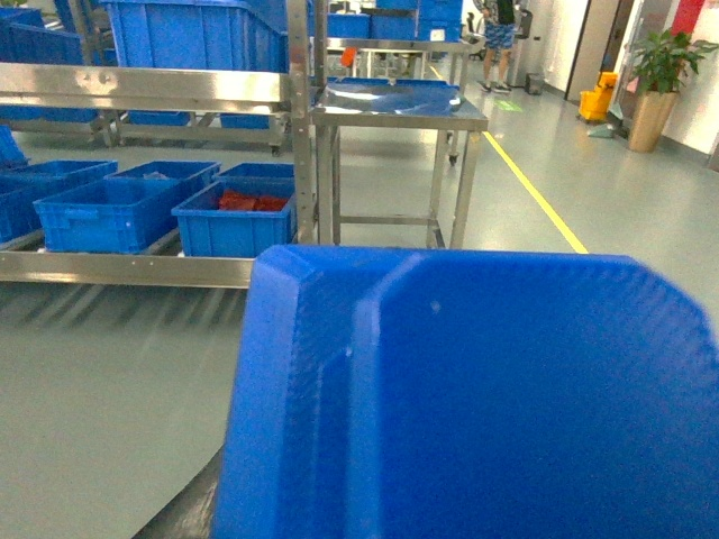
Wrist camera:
[request] Is it the surface at <46, 57> or the surface at <553, 303> that's farther from the camera?
[reply] the surface at <46, 57>
[request] Depth of the surface at <276, 276> from the viewer? No need to be exact. Say it as you would aloud.
[reply] eight centimetres
[request] I want to know how far the surface at <237, 78> is from the camera. No need to be exact. Say it as you would aloud.
[reply] one hundred fifteen centimetres
[request] The surface at <237, 78> from the surface at <553, 303>, distance? No need to be exact. Say it as you would aloud.
[reply] one hundred twenty-six centimetres
[request] Who is nearer to the camera, the surface at <620, 445> or the surface at <182, 44>?
[reply] the surface at <620, 445>
